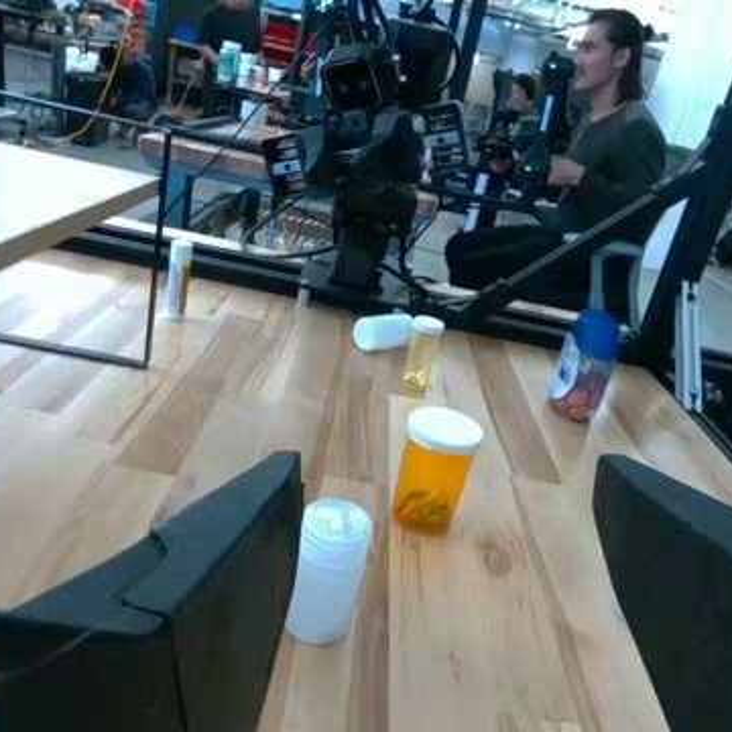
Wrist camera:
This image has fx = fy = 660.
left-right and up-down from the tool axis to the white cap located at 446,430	Right by 1cm; down by 11cm.
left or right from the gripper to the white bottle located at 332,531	Left.
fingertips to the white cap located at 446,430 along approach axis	25cm.
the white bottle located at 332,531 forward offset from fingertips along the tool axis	15cm.
